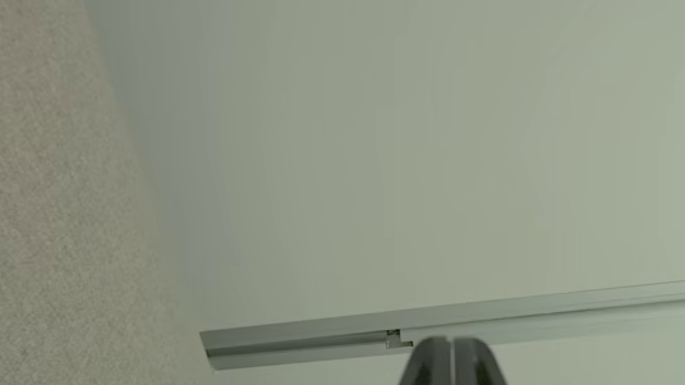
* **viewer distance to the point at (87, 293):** 33.0 cm.
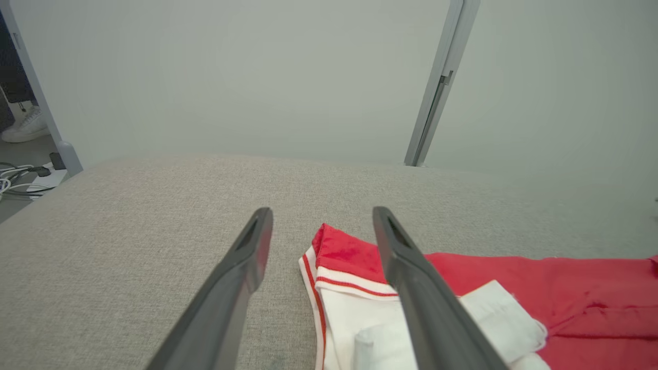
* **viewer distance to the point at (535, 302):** 20.1 cm.
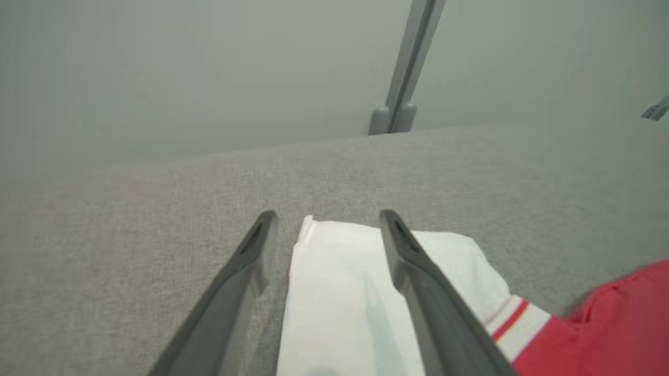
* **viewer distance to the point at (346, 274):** 16.8 cm.
